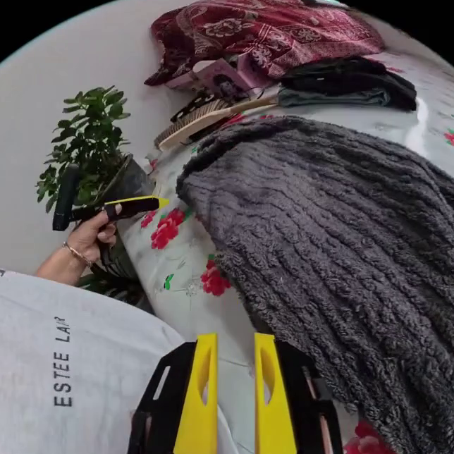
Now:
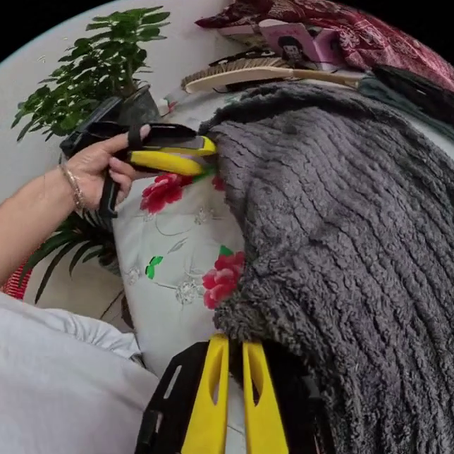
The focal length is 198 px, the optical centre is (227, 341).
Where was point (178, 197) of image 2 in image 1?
[175, 232]
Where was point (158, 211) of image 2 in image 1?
[164, 247]
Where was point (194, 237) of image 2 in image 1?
[191, 256]
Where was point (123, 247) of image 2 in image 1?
[145, 276]
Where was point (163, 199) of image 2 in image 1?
[166, 237]
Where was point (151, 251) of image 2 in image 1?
[165, 272]
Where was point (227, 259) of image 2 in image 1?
[213, 260]
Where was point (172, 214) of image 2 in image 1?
[173, 246]
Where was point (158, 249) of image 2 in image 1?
[169, 270]
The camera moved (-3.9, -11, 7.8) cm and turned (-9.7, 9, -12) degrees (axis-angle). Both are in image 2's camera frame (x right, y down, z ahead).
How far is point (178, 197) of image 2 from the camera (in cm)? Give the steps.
In image 1: (175, 232)
Lens distortion: too large to triangulate
Depth ≈ 28.6 cm
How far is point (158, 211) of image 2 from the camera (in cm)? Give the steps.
In image 1: (164, 247)
Lens distortion: too large to triangulate
Depth ≈ 29.8 cm
